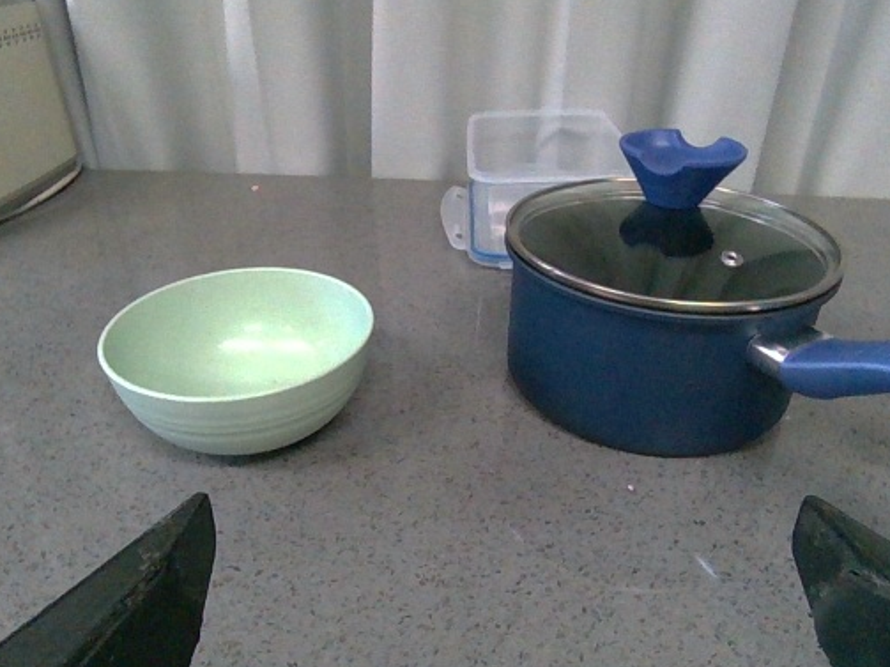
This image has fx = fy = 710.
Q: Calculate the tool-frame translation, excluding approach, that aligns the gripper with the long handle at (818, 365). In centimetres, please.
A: right by 14.7 cm, then down by 7.5 cm
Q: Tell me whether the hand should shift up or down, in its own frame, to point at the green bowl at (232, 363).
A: down
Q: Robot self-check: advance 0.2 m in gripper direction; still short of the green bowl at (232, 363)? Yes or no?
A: yes
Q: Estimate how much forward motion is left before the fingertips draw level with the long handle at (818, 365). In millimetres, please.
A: 167 mm
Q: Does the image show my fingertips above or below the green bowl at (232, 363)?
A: below
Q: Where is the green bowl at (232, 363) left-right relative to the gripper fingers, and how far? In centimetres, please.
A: left by 12.4 cm
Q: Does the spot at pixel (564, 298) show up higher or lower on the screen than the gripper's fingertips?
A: higher
